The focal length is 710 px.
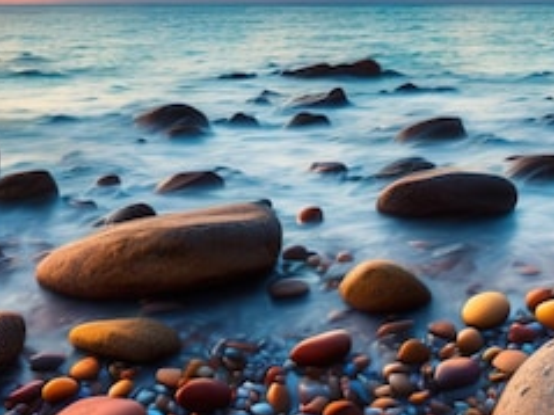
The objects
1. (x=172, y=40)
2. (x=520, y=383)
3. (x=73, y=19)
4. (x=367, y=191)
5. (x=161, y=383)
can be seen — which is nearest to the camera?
(x=520, y=383)

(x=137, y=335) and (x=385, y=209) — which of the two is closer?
(x=137, y=335)

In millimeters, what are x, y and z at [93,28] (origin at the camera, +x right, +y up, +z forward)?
(-13536, 13731, 56287)

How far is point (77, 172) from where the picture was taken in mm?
8061

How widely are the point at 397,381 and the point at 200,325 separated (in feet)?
3.85

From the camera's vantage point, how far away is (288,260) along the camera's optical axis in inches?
180

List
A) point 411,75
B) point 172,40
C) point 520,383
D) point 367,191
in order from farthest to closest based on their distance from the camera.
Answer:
point 172,40 → point 411,75 → point 367,191 → point 520,383

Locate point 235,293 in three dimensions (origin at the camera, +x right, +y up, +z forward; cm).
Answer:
(-20, -46, 412)

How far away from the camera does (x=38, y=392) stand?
10.5 feet

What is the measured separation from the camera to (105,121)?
11707mm

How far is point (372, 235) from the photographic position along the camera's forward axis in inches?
202

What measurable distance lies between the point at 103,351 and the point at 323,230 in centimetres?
223

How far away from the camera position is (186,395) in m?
2.96

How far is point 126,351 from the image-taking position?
3.39 m

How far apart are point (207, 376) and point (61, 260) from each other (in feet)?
5.24

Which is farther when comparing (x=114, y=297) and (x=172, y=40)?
(x=172, y=40)

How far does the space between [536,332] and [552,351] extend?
63 centimetres

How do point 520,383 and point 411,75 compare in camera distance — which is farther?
point 411,75

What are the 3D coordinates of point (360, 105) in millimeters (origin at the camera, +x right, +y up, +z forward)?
(1505, 1821, 12514)

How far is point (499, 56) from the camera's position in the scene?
24.3 m

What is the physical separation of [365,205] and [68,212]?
248 centimetres

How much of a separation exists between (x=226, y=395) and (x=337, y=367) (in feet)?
1.65

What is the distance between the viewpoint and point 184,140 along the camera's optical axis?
9.64 meters
